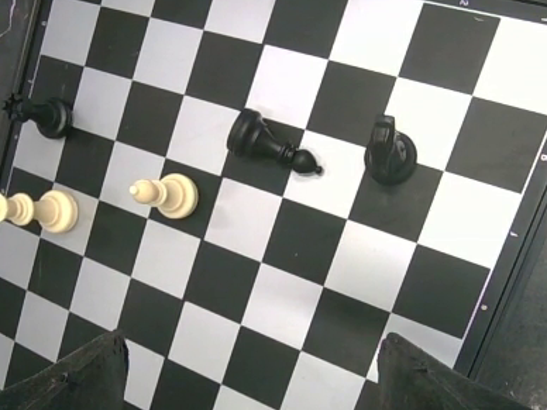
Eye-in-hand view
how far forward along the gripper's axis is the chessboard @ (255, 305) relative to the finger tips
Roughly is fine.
around 10 centimeters
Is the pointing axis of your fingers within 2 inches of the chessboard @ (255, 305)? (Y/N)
N
